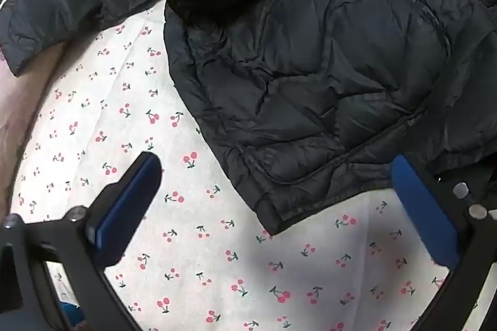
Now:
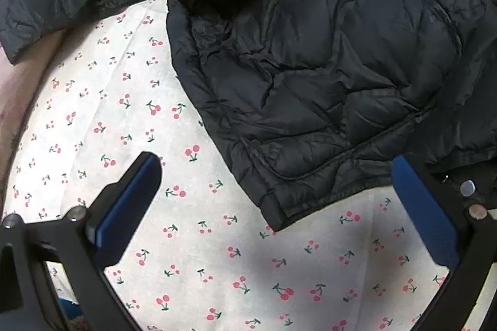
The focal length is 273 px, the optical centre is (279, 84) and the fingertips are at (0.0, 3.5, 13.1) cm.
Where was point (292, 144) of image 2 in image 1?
[286, 149]
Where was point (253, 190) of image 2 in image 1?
[249, 195]
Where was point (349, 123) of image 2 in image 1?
[342, 127]
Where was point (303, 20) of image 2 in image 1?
[294, 27]
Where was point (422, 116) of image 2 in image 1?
[414, 119]
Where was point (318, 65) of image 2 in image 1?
[310, 71]
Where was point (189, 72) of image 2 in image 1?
[186, 81]
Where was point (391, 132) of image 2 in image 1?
[384, 136]
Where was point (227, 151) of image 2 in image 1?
[223, 158]
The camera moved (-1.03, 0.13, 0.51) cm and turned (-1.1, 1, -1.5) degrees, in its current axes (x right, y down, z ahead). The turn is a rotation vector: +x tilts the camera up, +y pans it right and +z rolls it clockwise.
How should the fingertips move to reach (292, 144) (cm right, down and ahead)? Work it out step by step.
In image 1: (286, 149)
Lens distortion: small
Without the rotation = (286, 149) rotated by (1.1, -1, 1.5) degrees = (280, 144)
Disparity in x = 280 − 292 = -12 px
Pixels from centre = 280 − 279 = 1 px
Depth = (focal length × move right − pixels from centre × move ahead) / disparity = (273 × (-1.03) − 1 × 0.51) / (-12) = (-281.19 − 0.51) / (-12) = -281.7 / (-12) = 23.5 cm
Right of the camera = (x − centre x) × depth / focal length = (292 − 279) × 23.5 / 273 = 1.1 cm
Down from the camera = (y − centre y) × depth / focal length = (144 − 84) × 23.5 / 273 = 5.2 cm
From the fingertips = (right, down, depth) − fingertips = (1.1, 5.2, 23.5) − (0.0, 3.5, 13.1) = (1.1, 1.7, 10.4) cm
Is that point where the fingertips would close? no
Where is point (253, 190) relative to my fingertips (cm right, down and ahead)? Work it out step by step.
In image 1: (249, 195)
Lens distortion: too large to triangulate
Depth ≈ 21.7 cm
Right of the camera ≈ -2.2 cm
Down from the camera ≈ 8.9 cm
From the fingertips = (right, down, depth) − fingertips = (-2.2, 8.9, 21.7) − (0.0, 3.5, 13.1) = (-2.2, 5.4, 8.6) cm
Is that point where the fingertips would close? no
